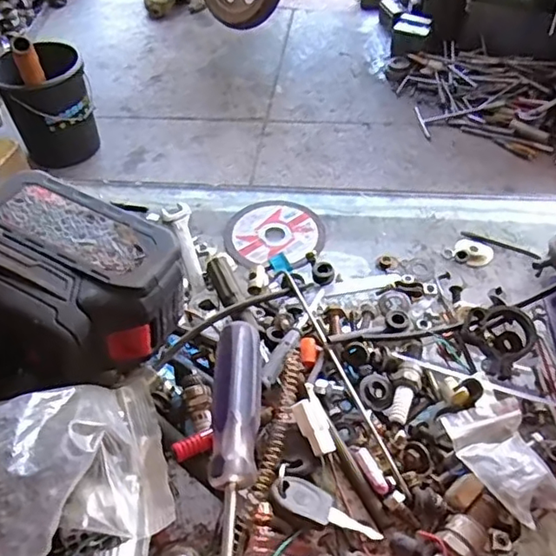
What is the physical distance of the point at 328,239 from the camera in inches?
17.68

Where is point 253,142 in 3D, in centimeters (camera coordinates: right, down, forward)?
(-9.5, -52.1, 225.1)

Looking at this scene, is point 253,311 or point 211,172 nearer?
point 253,311

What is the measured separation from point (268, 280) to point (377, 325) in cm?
8.2

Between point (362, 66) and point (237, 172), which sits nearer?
point (237, 172)

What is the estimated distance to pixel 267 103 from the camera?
2.46 metres

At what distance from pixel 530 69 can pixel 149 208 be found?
2390 millimetres

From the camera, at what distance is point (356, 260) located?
43.4 cm

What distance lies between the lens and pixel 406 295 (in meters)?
0.40

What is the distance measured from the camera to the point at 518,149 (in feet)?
7.10

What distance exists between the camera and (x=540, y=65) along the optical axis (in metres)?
2.41

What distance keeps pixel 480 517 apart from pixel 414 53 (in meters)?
2.58

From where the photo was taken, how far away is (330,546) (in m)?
0.29

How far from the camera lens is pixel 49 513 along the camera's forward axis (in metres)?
0.26

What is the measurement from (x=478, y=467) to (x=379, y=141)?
2.05m

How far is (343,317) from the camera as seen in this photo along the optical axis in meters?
0.39

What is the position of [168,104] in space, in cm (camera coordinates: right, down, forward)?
(-46.8, -74.4, 250.5)

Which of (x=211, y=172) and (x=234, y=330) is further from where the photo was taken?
(x=211, y=172)

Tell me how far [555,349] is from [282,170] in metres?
1.81

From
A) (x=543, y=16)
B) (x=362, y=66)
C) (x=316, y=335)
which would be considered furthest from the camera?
(x=362, y=66)

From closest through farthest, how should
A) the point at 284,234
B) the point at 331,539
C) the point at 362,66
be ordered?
1. the point at 331,539
2. the point at 284,234
3. the point at 362,66

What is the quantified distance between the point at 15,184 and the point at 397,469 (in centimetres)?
26.4

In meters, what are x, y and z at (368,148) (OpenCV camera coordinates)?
(0.343, -0.487, 2.205)
